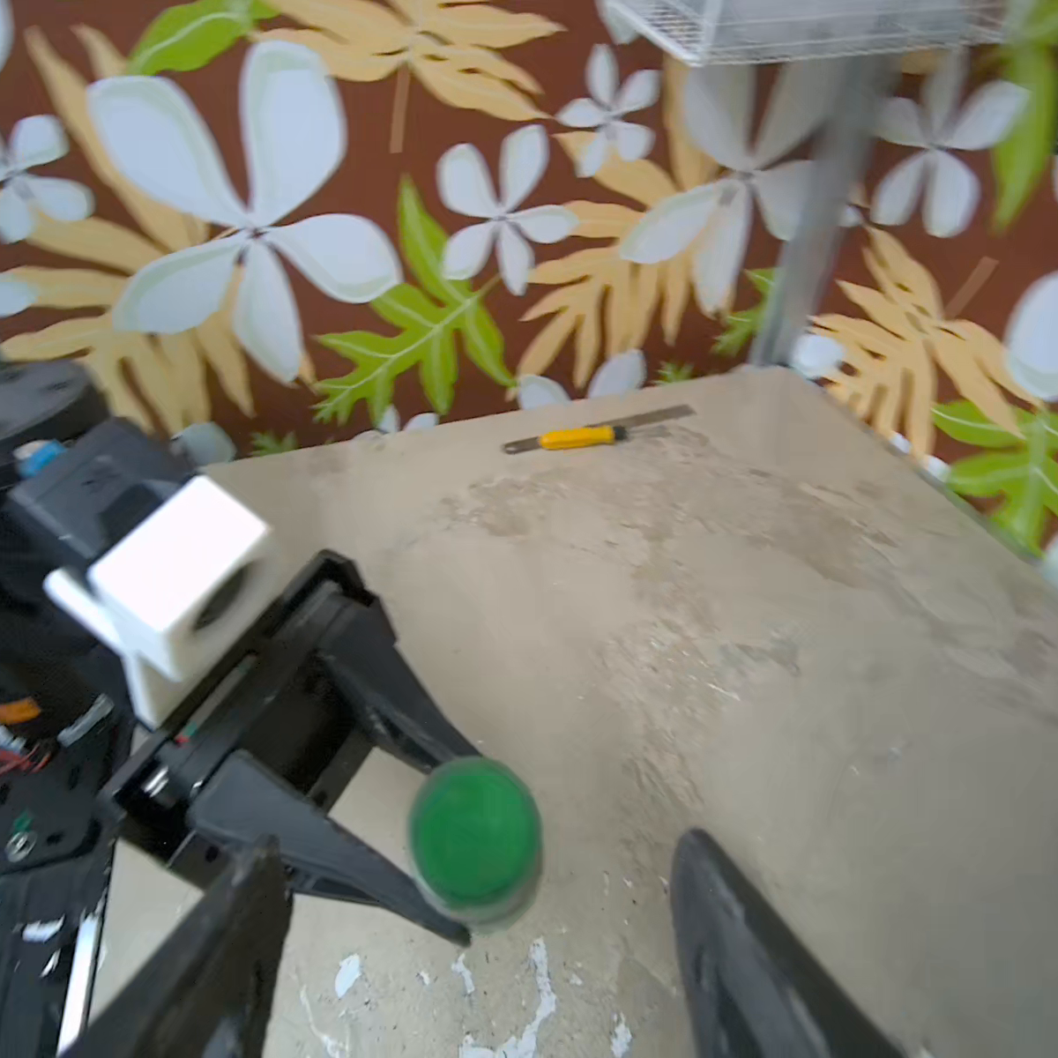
camera to the green lid distance pls
I'd estimate 14.2 centimeters.
check: width of the green lid < 8 centimeters?
yep
